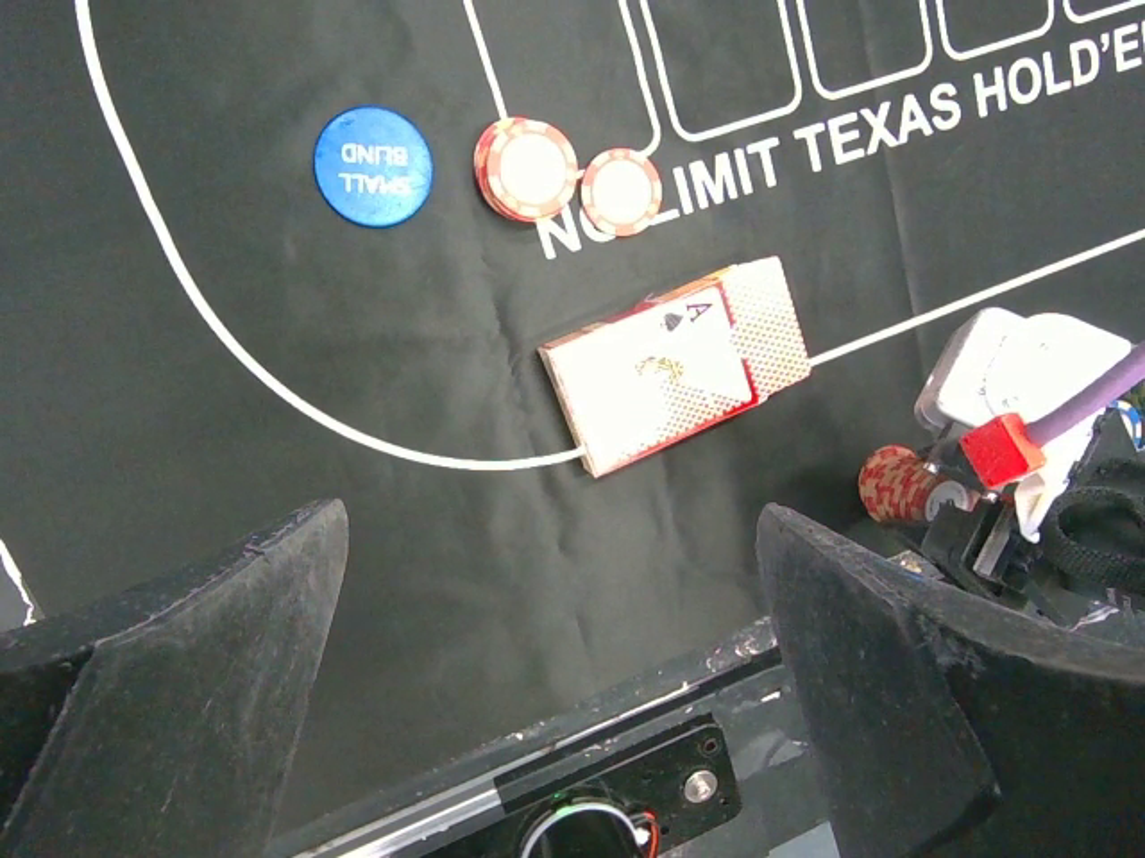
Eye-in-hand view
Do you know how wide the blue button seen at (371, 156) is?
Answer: 49 mm
